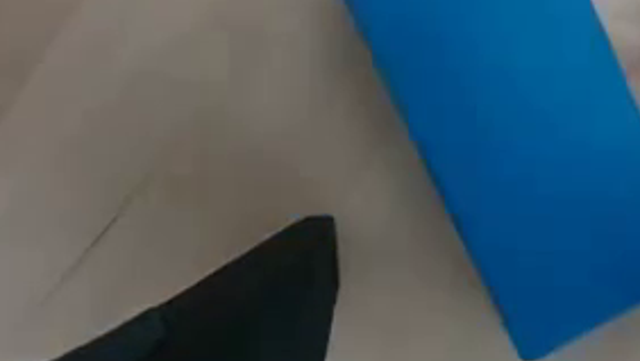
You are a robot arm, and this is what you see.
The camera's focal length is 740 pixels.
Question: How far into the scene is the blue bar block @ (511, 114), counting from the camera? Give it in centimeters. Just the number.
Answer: 9.1

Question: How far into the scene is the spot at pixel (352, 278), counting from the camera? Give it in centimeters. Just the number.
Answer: 10.9

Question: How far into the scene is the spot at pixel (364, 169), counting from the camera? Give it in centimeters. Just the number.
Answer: 10.7

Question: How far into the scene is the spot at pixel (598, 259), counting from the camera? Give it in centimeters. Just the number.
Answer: 9.3

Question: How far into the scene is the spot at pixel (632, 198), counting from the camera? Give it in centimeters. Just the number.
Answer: 9.2

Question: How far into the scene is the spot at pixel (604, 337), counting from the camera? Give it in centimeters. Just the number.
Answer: 10.8

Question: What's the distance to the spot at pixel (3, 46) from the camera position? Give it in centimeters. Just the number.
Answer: 10.8

